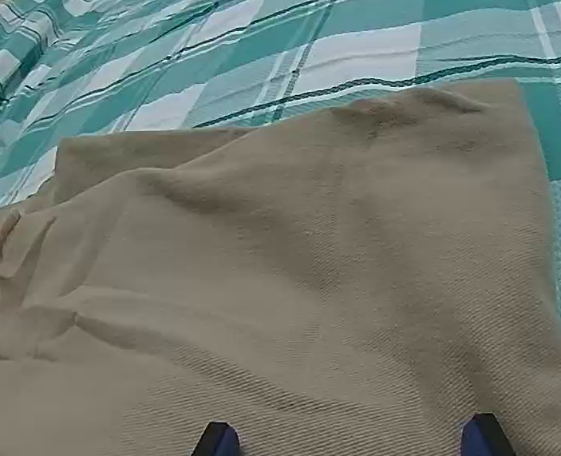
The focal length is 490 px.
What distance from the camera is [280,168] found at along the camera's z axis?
0.644 feet

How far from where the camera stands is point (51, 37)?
960 millimetres

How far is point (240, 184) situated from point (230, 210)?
0.01 metres

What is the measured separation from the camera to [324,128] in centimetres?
19.8

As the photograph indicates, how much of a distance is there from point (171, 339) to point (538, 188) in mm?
130

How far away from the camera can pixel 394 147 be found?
0.18m

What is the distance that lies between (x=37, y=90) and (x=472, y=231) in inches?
32.36

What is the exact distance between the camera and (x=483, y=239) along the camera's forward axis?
0.438ft

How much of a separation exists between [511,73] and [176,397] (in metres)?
0.21

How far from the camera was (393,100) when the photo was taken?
0.622 feet

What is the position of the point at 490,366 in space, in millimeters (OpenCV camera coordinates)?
(51, 33, 109)

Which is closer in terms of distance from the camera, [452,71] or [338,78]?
[452,71]

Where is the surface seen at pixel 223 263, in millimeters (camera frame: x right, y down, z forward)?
(-22, 13, 187)

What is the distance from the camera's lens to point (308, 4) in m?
0.41

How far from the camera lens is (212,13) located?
531 millimetres

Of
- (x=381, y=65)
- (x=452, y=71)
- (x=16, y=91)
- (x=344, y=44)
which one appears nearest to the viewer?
(x=452, y=71)

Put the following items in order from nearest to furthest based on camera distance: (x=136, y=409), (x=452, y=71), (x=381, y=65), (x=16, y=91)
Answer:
(x=136, y=409) < (x=452, y=71) < (x=381, y=65) < (x=16, y=91)

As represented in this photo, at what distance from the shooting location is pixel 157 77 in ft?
1.50

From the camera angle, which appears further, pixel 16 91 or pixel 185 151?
pixel 16 91

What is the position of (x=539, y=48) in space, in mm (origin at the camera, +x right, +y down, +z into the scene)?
(134, -103, 227)

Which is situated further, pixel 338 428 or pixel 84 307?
pixel 84 307

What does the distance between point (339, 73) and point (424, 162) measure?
0.14 meters

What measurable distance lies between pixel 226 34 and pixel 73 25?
2.496ft
